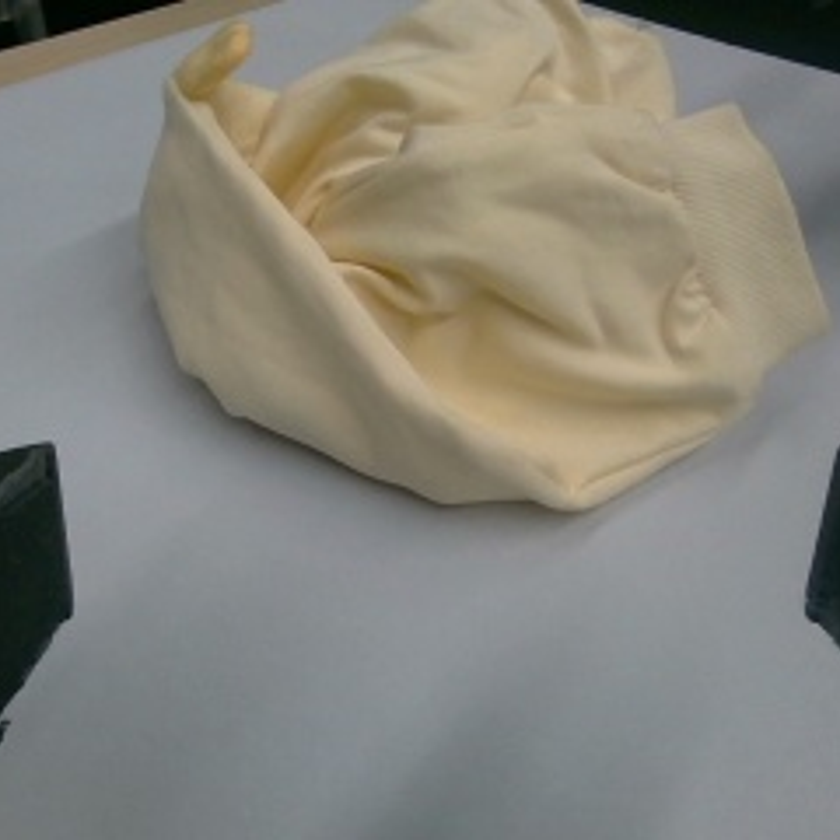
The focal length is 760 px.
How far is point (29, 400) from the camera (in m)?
0.24
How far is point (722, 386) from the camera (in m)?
0.22
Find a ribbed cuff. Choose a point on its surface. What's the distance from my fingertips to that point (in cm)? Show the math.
Where the fingertips would meet: pixel (435, 470), depth ≈ 11.4 cm
Ribbed cuff: pixel (750, 229), depth ≈ 22.4 cm
Forward = object depth − fingertip depth = 22.4 − 11.4 = 11.0 cm
Right of the fingertips ≈ 10.3 cm
Down from the fingertips ≈ -6.4 cm
Total distance = √(forward² + right² + down²) = √(11.0² + 10.3² + (-6.4)²) = 16.4 cm
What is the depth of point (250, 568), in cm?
20.1
